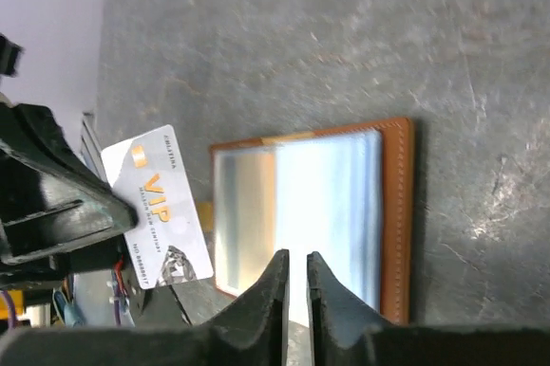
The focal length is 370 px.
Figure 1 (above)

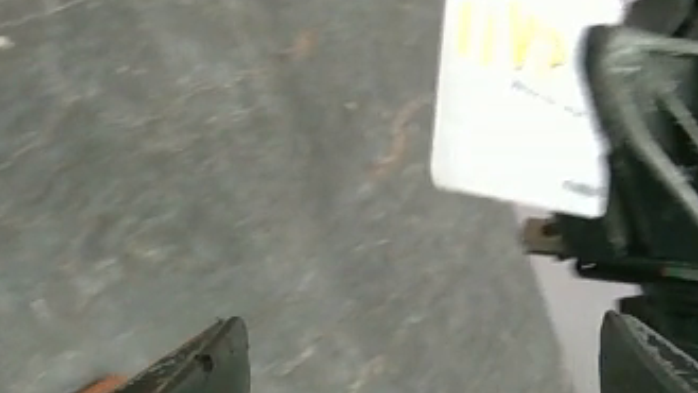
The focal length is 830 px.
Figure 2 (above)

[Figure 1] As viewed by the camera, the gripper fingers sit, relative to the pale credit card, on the right.
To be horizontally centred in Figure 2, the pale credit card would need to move left.
